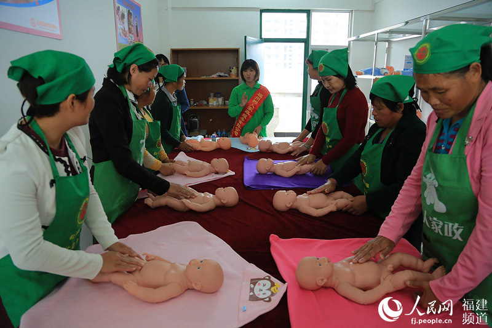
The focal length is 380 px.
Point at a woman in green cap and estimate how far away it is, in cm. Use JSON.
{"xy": [124, 134], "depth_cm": 177.4}
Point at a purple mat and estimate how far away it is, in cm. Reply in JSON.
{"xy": [278, 180], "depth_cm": 240.3}
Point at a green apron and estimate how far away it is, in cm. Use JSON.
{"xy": [113, 180], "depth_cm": 182.1}
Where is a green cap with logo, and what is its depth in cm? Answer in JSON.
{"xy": [54, 74], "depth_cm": 113.1}
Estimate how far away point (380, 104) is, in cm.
179.3
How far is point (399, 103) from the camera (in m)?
1.757
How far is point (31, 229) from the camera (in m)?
1.092
